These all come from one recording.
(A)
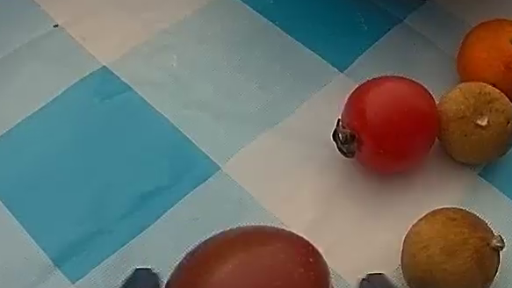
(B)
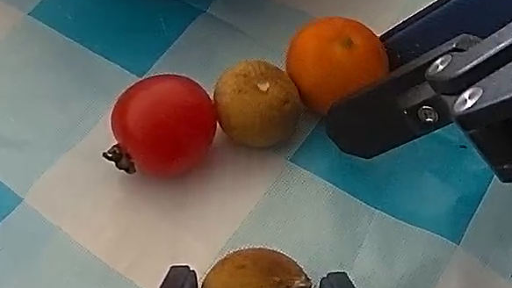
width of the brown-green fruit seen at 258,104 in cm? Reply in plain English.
The estimated width of the brown-green fruit seen at 258,104 is 2.4cm.
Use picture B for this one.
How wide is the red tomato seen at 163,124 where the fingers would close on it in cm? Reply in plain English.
The real-world width of the red tomato seen at 163,124 is close to 2.9cm.
